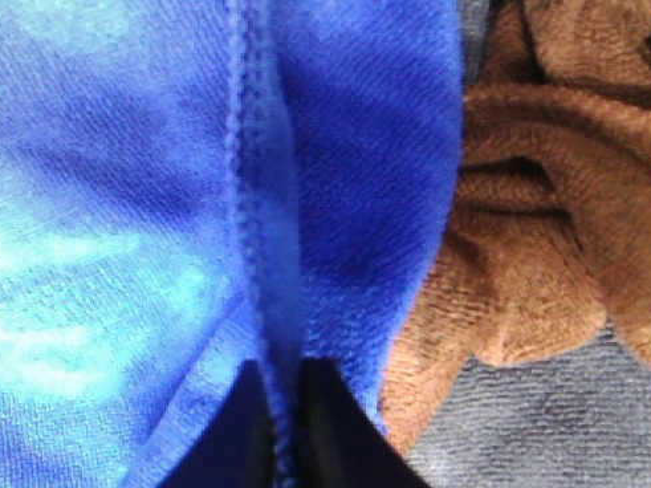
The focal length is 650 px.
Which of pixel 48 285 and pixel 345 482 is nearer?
pixel 345 482

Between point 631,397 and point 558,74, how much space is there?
0.066 metres

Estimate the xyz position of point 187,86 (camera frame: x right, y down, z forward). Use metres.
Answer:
(-0.027, -0.030, 0.125)

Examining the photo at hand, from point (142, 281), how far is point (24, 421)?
5.3 centimetres

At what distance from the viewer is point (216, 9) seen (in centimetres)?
11.8

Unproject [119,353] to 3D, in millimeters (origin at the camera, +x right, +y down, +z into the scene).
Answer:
(-50, 26, 156)

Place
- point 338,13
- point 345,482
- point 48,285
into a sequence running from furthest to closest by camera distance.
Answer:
point 48,285
point 338,13
point 345,482

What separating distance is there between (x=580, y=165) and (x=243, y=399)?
0.243 feet

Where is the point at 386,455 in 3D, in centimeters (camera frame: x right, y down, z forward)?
(0.8, 2.7, 8.6)

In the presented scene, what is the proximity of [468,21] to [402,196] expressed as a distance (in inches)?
1.46

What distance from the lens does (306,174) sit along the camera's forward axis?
12.2 cm

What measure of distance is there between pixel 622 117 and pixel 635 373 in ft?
0.170

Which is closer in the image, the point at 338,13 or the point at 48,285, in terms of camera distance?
the point at 338,13

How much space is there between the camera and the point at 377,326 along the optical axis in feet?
0.400

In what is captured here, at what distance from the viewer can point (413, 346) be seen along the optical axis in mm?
138

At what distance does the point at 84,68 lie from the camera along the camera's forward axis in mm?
125

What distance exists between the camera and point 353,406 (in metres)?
0.099

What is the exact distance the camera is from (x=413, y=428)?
0.495 ft

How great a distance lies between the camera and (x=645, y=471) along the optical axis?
0.449 ft

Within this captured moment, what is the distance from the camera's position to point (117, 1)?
118 millimetres

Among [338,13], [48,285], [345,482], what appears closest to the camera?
[345,482]

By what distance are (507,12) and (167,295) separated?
0.093m

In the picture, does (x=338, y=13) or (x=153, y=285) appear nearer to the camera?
(x=338, y=13)
